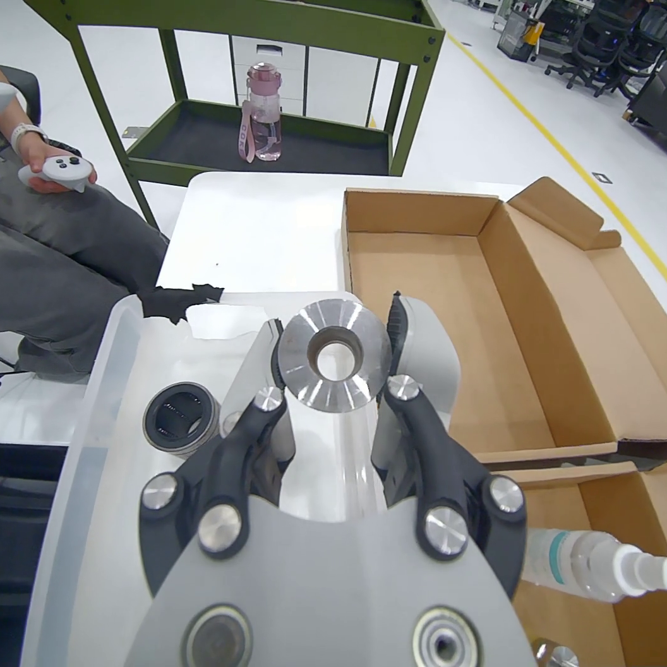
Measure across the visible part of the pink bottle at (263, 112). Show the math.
Real span ≈ 9.6 cm
Opposite edges: (242, 112), (280, 112)
Span in pixels = 280 - 242 = 38 px
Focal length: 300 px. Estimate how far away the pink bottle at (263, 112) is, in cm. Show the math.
Distance from the camera = focal length · real span / span in pixels = 300 · 9.6 / 38 = 75.8 cm
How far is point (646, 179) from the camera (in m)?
2.008
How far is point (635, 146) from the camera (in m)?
2.333
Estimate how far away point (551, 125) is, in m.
2.250
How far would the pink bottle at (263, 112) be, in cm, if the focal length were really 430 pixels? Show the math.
Distance from the camera = focal length · real span / span in pixels = 430 · 9.6 / 38 = 108.6 cm
